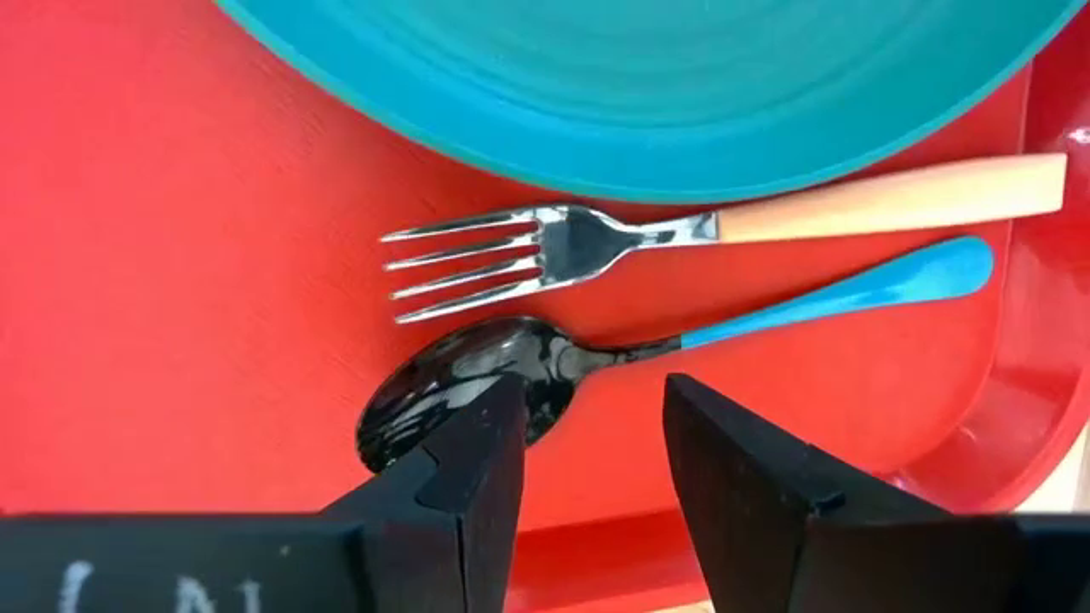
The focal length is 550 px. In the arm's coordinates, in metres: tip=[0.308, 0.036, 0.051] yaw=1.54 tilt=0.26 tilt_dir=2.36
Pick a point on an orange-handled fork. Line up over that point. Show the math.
Orange-handled fork: pixel (682, 230)
Where the gripper would land: (559, 357)
Offset right in the picture ≈ 0.036 m
Offset up in the picture ≈ 0.034 m
Picture right, in the arm's axes = (cos(yaw), sin(yaw)) = (cos(1.54), sin(1.54)) = (0.031, 1.000)
Picture up, in the arm's axes = (-sin(yaw), cos(yaw)) = (-1.000, 0.031)
Move = offset right · picture right + offset up · picture up = 0.036 · (0.031, 1.000) + 0.034 · (-1.000, 0.031) = (-0.033, 0.037) m
Goal = tip + move = (0.308, 0.036) + (-0.033, 0.037) = (0.275, 0.073) m
Length of the move = √((-0.033)² + 0.037²) = 0.050 m
Lined up to begin with (within 0.02 m)? 0.050 ≥ 0.02, so no
